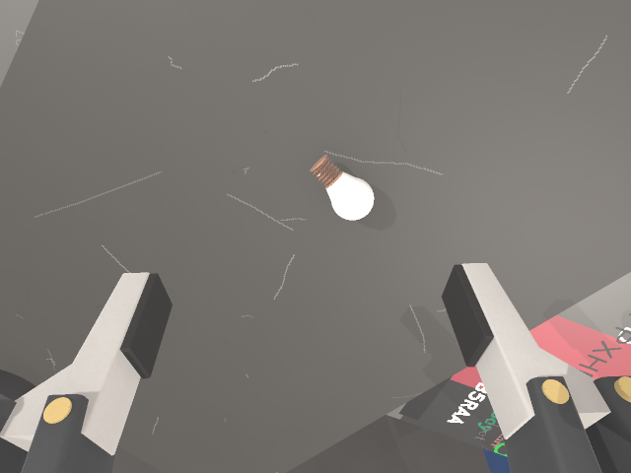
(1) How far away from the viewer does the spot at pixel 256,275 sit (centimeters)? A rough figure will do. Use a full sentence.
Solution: The spot at pixel 256,275 has a depth from the camera of 22 cm.
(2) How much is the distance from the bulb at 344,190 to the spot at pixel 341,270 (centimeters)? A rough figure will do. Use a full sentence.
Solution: The real-world distance between the bulb at 344,190 and the spot at pixel 341,270 is approximately 6 cm.
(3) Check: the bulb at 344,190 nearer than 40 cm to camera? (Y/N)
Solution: Y
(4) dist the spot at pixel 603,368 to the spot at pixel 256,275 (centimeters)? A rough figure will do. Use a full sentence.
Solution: The segment joining the spot at pixel 603,368 and the spot at pixel 256,275 has a length of 23 cm.
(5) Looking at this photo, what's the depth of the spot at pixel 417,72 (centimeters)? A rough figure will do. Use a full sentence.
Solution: The camera depth at the spot at pixel 417,72 is 16 cm.
